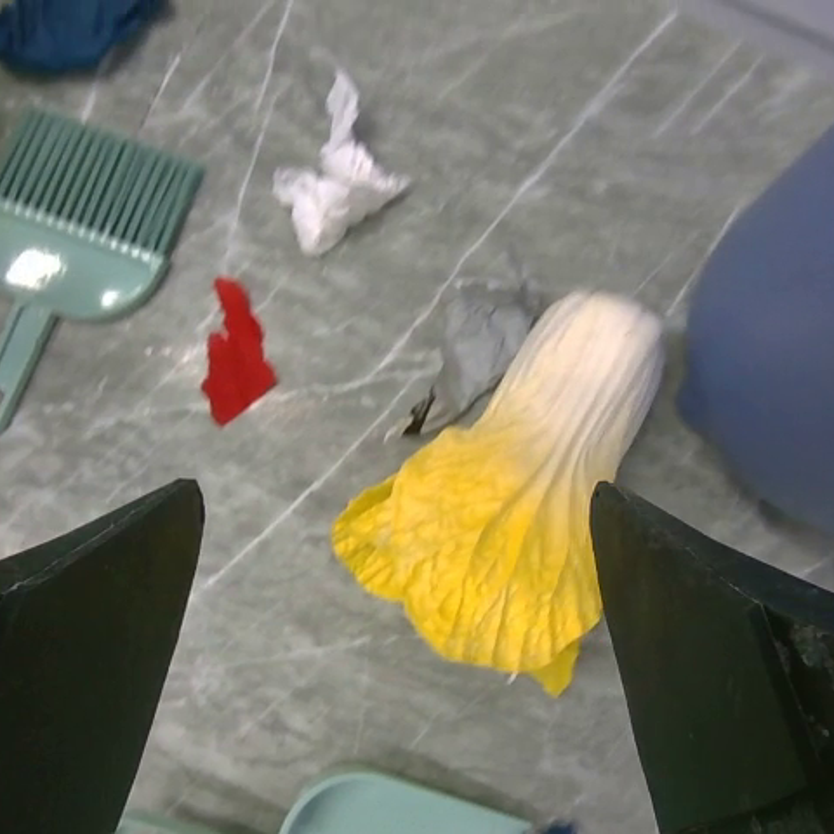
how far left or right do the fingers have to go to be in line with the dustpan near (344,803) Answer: Left 3.4 cm.
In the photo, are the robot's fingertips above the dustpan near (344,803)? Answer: Yes.
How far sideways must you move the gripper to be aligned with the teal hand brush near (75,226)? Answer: Left 20.1 cm.
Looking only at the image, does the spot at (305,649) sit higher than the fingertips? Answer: No.
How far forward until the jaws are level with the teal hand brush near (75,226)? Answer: 26.2 cm.
